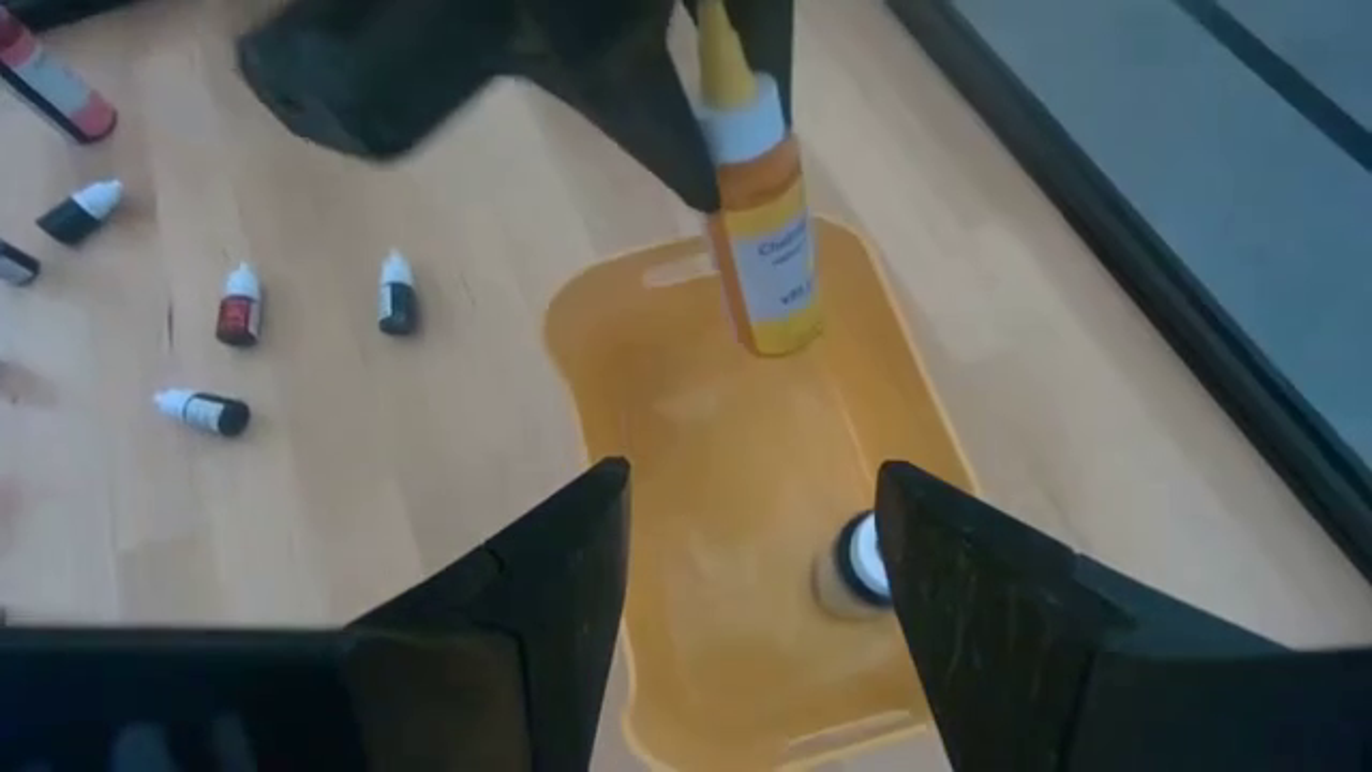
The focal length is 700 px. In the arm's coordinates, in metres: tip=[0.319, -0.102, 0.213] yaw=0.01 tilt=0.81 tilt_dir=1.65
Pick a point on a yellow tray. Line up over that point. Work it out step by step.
Yellow tray: at (774, 685)
Spot straight below the gripper: (746, 641)
Gap right in the picture ~ 0.011 m
Gap up in the picture ~ -0.017 m
Picture right, in the arm's axes = (cos(yaw), sin(yaw)) = (cos(0.01), sin(0.01)) = (1.000, 0.010)
Picture up, in the arm's axes = (-sin(yaw), cos(yaw)) = (-0.010, 1.000)
Move = gap right * picture right + gap up * picture up = 0.011 * (1.000, 0.010) + (-0.017) * (-0.010, 1.000) = (0.011, -0.017) m
Goal = tip + move = (0.319, -0.102) + (0.011, -0.017) = (0.330, -0.119) m
Distance to move = sqrt(0.011**2 + (-0.017)**2) = 0.02025 m
Lined up already (within 0.02 m)? 0.02025 >= 0.02, so no
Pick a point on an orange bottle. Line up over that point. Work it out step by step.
Orange bottle: at (759, 224)
Spot straight below the gripper: (746, 641)
Gap right in the picture ~ 0.007 m
Gap up in the picture ~ 0.105 m
Picture right, in the arm's axes = (cos(yaw), sin(yaw)) = (cos(0.01), sin(0.01)) = (1.000, 0.010)
Picture up, in the arm's axes = (-sin(yaw), cos(yaw)) = (-0.010, 1.000)
Move = gap right * picture right + gap up * picture up = 0.007 * (1.000, 0.010) + 0.105 * (-0.010, 1.000) = (0.006, 0.105) m
Goal = tip + move = (0.319, -0.102) + (0.006, 0.105) = (0.325, 0.003) m
Distance to move = sqrt(0.006**2 + 0.105**2) = 0.105 m
Lined up already (within 0.02 m)? 0.105 >= 0.02, so no
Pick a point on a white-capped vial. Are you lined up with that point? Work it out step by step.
White-capped vial: at (206, 410)
Spot straight below the gripper: (746, 641)
Gap right in the picture ~ -0.269 m
Gap up in the picture ~ 0.110 m
Picture right, in the arm's axes = (cos(yaw), sin(yaw)) = (cos(0.01), sin(0.01)) = (1.000, 0.010)
Picture up, in the arm's axes = (-sin(yaw), cos(yaw)) = (-0.010, 1.000)
Move = gap right * picture right + gap up * picture up = -0.269 * (1.000, 0.010) + 0.110 * (-0.010, 1.000) = (-0.270, 0.107) m
Goal = tip + move = (0.319, -0.102) + (-0.270, 0.107) = (0.049, 0.005) m
Distance to move = sqrt((-0.270)**2 + 0.107**2) = 0.290 m
Lined up (within 0.02 m)? 0.290 >= 0.02, so no
